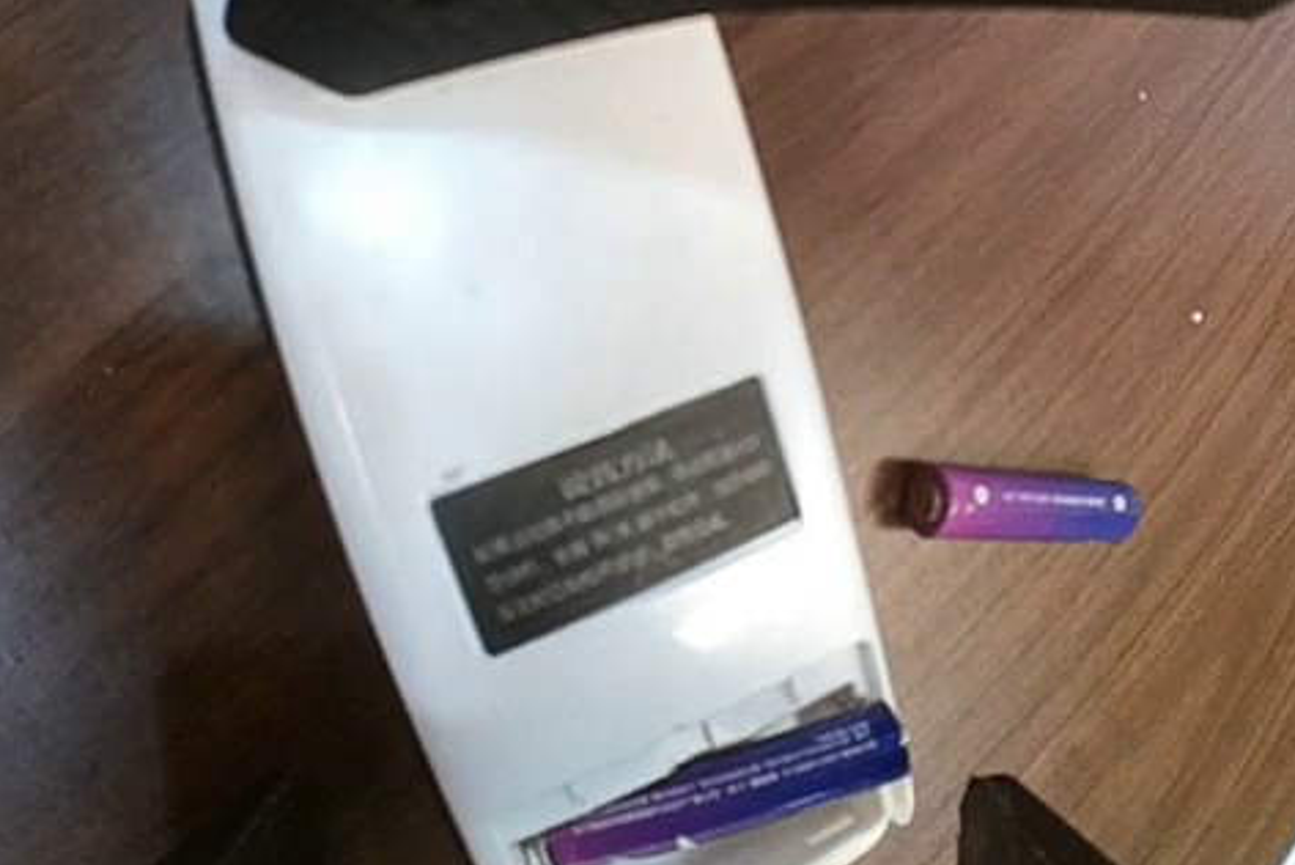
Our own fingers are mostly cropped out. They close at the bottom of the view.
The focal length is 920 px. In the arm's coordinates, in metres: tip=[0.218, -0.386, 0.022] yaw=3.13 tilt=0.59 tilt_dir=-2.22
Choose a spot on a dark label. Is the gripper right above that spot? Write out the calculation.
Dark label: pixel (596, 523)
Where the gripper would land: (639, 829)
Gap right in the image ≈ -0.005 m
Gap up in the image ≈ 0.036 m
Image right, in the arm's axes = (cos(yaw), sin(yaw)) = (cos(3.13), sin(3.13)) = (-1.000, 0.012)
Image up, in the arm's axes = (-sin(yaw), cos(yaw)) = (-0.012, -1.000)
Move = gap right × image right + gap up × image up = -0.005 × (-1.000, 0.012) + 0.036 × (-0.012, -1.000) = (0.005, -0.036) m
Target = tip + move = (0.218, -0.386) + (0.005, -0.036) = (0.223, -0.422) m
Length of the move = √(0.005² + (-0.036)²) = 0.036 m
Lined up (within 0.02 m)? 0.036 ≥ 0.02, so no
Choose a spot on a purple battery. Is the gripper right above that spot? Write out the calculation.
Purple battery: pixel (840, 756)
Where the gripper would land: (639, 829)
Gap right in the image ≈ 0.023 m
Gap up in the image ≈ 0.006 m
Image right, in the arm's axes = (cos(yaw), sin(yaw)) = (cos(3.13), sin(3.13)) = (-1.000, 0.012)
Image up, in the arm's axes = (-sin(yaw), cos(yaw)) = (-0.012, -1.000)
Move = gap right × image right + gap up × image up = 0.023 × (-1.000, 0.012) + 0.006 × (-0.012, -1.000) = (-0.023, -0.006) m
Target = tip + move = (0.218, -0.386) + (-0.023, -0.006) = (0.195, -0.392) m
Length of the move = √((-0.023)² + (-0.006)²) = 0.024 m
Lined up (within 0.02 m)? 0.024 ≥ 0.02, so no
